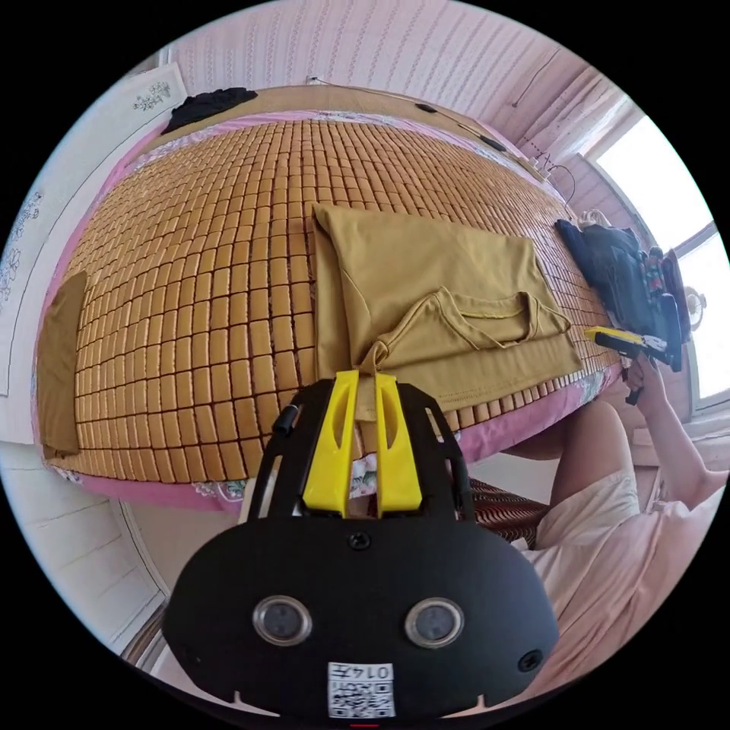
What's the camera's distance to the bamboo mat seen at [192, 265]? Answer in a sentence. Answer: Measured from the camera, the bamboo mat seen at [192, 265] is 7.6 inches away.
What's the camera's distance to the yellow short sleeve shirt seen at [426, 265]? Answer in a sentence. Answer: Measured from the camera, the yellow short sleeve shirt seen at [426, 265] is 10.2 inches away.
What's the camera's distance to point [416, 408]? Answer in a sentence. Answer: Measured from the camera, point [416, 408] is 3.7 inches away.
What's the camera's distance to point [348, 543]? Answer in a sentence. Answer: Measured from the camera, point [348, 543] is 1.8 inches away.
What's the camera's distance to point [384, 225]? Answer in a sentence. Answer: Measured from the camera, point [384, 225] is 10.2 inches away.
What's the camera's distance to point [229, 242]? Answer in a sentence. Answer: Measured from the camera, point [229, 242] is 8.2 inches away.
